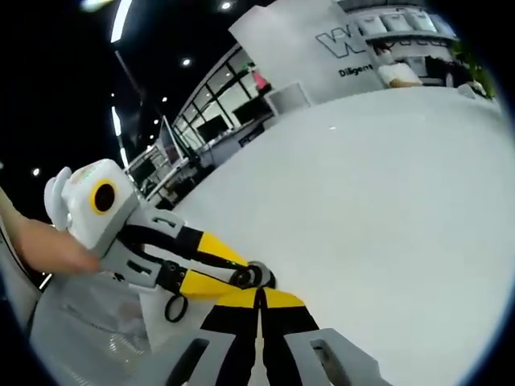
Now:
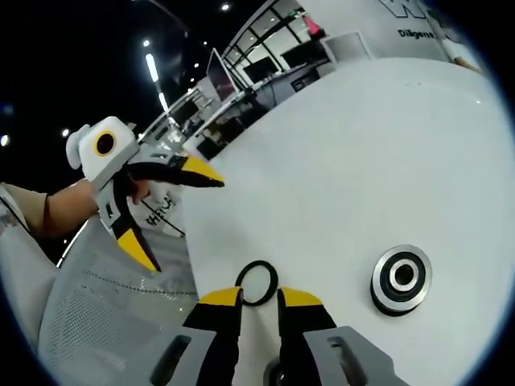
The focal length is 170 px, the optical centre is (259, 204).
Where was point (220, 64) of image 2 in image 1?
[168, 132]
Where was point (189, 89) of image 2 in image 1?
[148, 146]
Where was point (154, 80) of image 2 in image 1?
[117, 133]
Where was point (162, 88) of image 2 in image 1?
[124, 143]
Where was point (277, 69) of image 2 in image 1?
[227, 127]
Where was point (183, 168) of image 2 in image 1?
moved
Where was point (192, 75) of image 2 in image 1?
[152, 132]
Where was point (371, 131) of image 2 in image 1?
[268, 187]
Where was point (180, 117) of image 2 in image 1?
[139, 175]
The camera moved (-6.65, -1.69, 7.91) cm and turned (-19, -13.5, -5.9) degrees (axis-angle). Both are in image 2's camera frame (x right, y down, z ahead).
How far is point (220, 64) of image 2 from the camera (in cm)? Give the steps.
Match in image 1: (168, 132)
Lens distortion: too large to triangulate
Depth ≈ 49.8 cm
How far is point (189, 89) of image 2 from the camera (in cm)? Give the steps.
Match in image 1: (148, 146)
Lens distortion: too large to triangulate
Depth ≈ 379.5 cm
